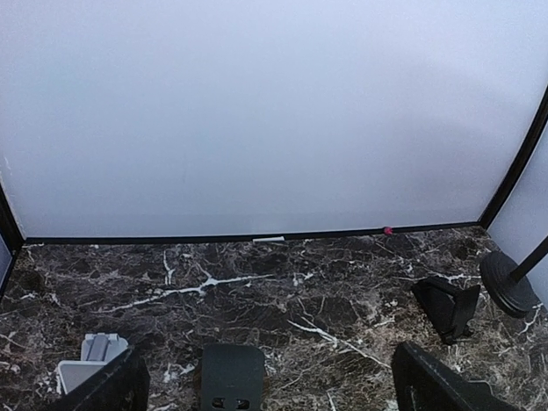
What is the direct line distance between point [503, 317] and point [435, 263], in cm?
20.0 cm
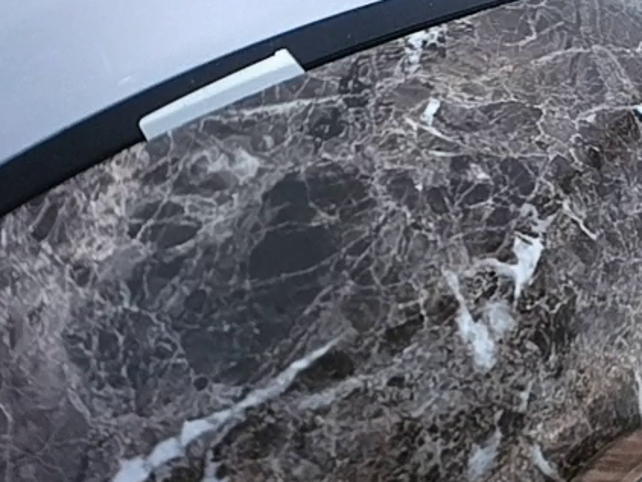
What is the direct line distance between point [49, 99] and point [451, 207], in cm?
13.2 cm
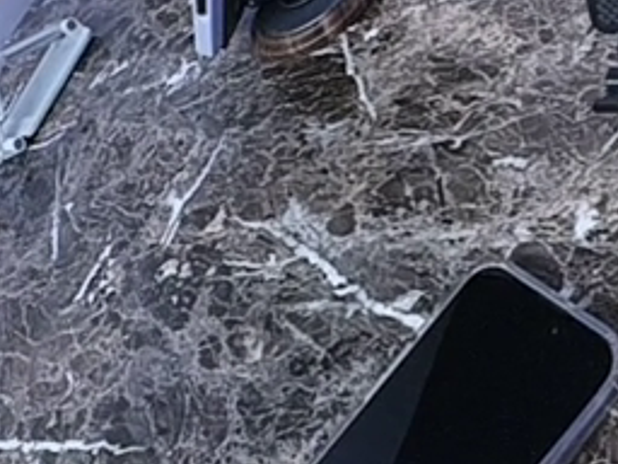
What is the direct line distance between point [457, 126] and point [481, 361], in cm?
11.9 cm
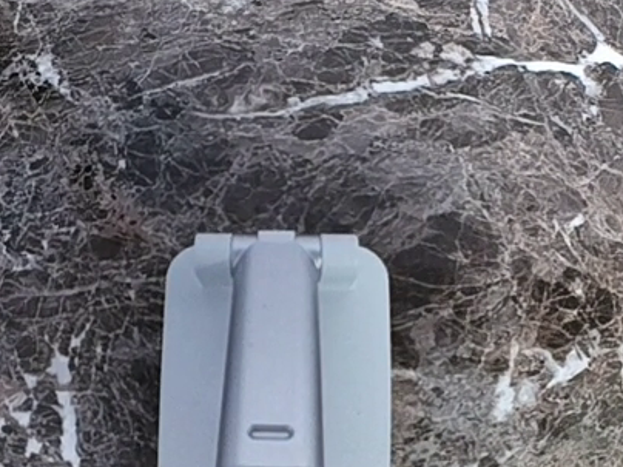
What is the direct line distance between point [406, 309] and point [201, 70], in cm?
11.9 cm
